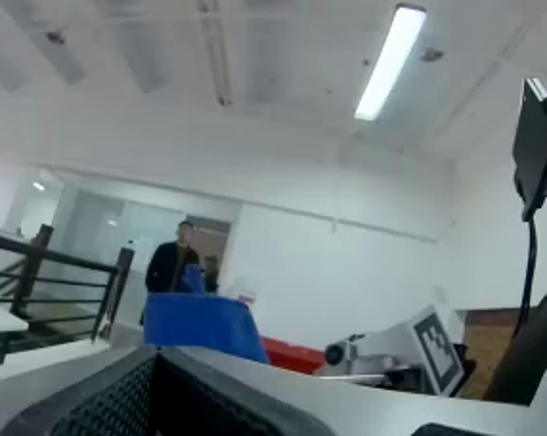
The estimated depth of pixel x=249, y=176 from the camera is 12.6 feet.
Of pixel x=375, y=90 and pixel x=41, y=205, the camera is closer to pixel x=375, y=90.
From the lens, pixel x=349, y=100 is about 12.6 feet away.
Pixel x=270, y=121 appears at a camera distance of 13.3 feet.
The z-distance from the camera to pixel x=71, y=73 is 12.0 feet.
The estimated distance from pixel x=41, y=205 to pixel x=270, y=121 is 16.1 feet.
